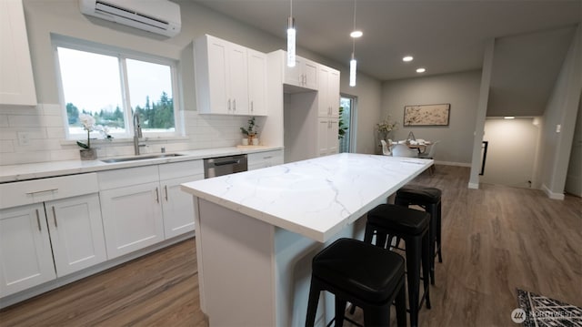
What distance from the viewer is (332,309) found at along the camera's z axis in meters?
1.51

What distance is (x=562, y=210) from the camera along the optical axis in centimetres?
351

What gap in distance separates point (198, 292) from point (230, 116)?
2.37m

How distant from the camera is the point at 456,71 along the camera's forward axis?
22.3 ft

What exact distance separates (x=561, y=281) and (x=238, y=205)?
2710 mm

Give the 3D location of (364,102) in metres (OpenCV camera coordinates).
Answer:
(2.17, -1.81, 7.12)

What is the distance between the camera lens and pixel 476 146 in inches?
180

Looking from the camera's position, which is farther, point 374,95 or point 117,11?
point 374,95

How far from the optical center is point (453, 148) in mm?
7262

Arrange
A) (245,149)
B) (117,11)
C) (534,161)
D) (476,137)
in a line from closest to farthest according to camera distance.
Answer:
(117,11), (245,149), (476,137), (534,161)

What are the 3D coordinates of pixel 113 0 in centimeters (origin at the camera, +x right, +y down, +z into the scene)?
(-163, -149, 220)

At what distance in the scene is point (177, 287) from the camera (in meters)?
1.88

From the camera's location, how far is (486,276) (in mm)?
2023

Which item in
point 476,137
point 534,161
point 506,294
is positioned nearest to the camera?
point 506,294

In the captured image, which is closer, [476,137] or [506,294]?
[506,294]

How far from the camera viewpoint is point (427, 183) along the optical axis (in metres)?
5.12

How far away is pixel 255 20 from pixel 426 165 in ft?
10.0

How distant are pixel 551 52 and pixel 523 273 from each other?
4423mm

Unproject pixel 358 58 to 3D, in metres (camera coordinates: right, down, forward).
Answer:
(1.54, -2.38, 5.47)

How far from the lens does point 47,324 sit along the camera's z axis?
153 cm

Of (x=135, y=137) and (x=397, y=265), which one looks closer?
(x=397, y=265)

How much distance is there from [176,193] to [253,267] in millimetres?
1638

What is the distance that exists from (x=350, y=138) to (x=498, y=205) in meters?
3.76
